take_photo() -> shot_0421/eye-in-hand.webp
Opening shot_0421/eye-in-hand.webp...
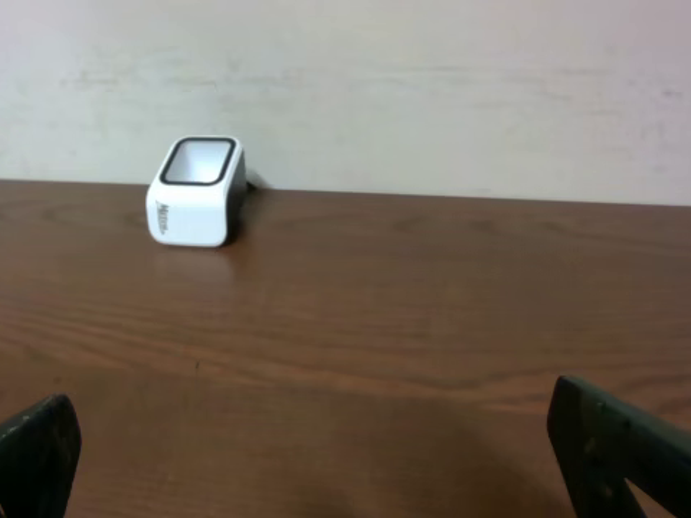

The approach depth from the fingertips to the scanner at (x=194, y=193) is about 15.3 inches.
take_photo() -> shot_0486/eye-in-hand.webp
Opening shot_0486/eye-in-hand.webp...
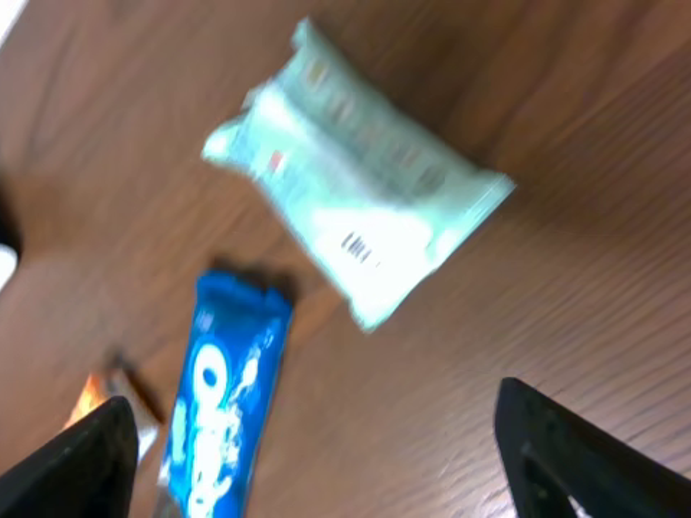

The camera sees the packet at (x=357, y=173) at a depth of 8.3 inches.
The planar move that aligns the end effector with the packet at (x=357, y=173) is 0.9 inches to the right and 0.7 inches up.
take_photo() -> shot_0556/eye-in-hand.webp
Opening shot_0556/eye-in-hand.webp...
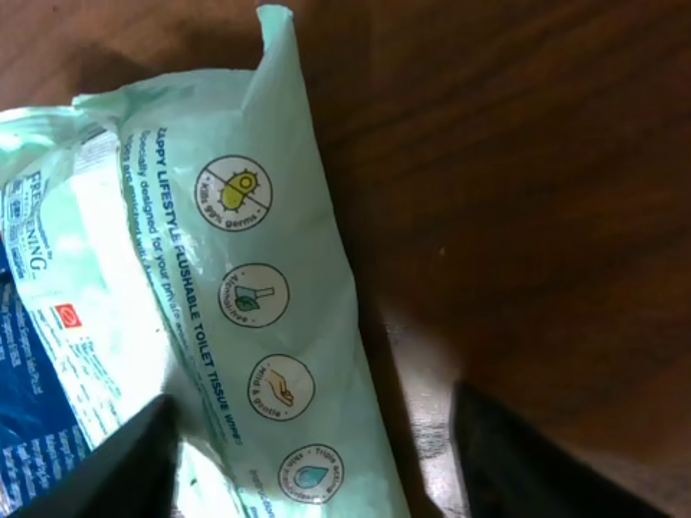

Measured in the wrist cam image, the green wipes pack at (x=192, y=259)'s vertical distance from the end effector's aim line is 1.5 inches up.
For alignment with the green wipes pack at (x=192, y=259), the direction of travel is left.
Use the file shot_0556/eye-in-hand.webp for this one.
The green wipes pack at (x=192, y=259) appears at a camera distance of 3.2 inches.
